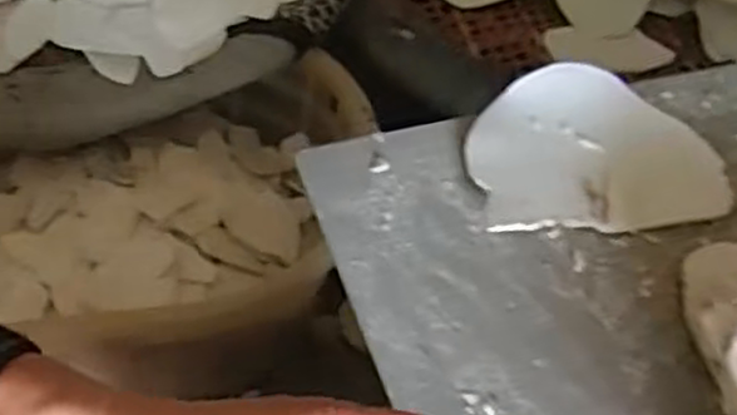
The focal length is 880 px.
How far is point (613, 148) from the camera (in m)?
0.55
